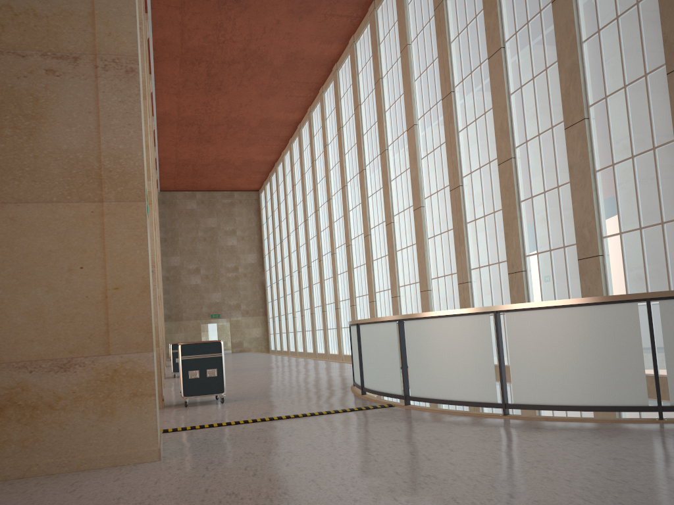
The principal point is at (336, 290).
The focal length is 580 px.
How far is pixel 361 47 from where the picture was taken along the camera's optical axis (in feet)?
100

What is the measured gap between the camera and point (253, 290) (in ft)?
205

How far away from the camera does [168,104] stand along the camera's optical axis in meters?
38.6

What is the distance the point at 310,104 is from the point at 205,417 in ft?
107

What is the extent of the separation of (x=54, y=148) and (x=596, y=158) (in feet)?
40.8

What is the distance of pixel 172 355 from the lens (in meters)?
25.7

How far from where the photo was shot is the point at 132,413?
25.4ft

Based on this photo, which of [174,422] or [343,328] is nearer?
[174,422]

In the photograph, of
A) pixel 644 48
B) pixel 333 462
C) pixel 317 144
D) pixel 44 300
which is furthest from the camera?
pixel 317 144

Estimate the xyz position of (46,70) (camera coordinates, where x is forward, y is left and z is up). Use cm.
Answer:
(784, 391, 297)

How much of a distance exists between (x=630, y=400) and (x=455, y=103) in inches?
612

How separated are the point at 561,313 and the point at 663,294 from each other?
1357mm

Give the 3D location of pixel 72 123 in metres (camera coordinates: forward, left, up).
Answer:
(7.88, 3.58, 2.27)

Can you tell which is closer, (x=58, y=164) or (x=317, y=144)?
(x=58, y=164)

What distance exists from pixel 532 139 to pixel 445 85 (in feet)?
19.3

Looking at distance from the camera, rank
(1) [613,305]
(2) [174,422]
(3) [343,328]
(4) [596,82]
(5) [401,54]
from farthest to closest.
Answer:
(3) [343,328] > (5) [401,54] > (4) [596,82] > (2) [174,422] > (1) [613,305]

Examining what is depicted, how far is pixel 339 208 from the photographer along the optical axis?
35.8m

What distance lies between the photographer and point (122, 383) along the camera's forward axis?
7.74m

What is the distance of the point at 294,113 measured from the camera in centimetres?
4187

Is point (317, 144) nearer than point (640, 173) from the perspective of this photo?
No

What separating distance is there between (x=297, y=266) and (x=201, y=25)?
866 inches

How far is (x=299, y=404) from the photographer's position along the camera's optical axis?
1277 centimetres

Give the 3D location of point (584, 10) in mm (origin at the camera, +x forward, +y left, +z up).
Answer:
(14765, -6265, 7116)
